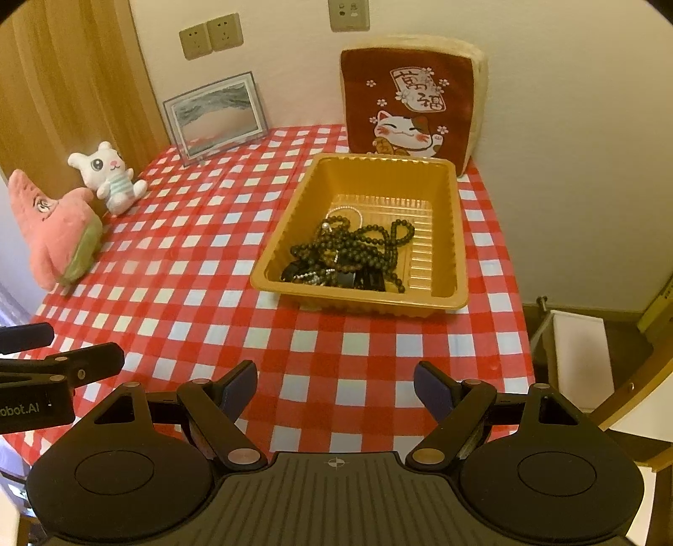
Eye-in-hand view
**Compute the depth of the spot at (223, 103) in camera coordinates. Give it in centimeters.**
about 58.6 cm

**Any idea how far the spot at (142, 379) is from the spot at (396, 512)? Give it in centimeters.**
about 36.1 cm

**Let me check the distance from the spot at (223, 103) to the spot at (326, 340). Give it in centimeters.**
about 59.5 cm

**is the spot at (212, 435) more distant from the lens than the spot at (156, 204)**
no

